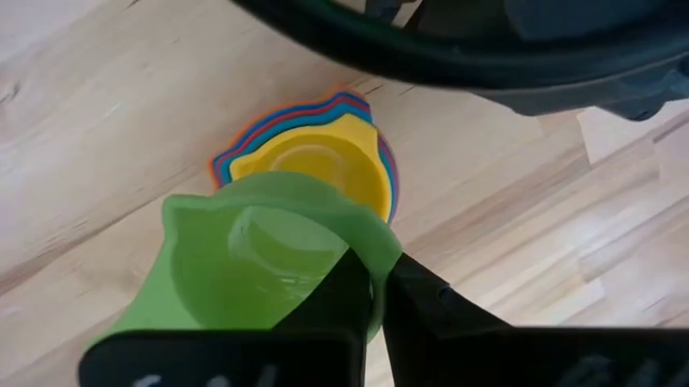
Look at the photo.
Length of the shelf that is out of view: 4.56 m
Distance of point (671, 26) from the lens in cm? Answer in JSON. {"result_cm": 6.5}
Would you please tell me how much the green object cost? Sorry, the photo can't show that.
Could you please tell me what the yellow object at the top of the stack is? It looks like a small plastic cup or bowl with a pouring spout.
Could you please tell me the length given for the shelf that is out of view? The shelf's length is given as 4.56 m.
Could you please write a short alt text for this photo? A wrist-camera view of a gripper holding a cup above a stack of colourful cups on a wooden surface.
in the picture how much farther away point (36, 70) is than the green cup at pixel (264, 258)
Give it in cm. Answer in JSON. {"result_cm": 4.3}
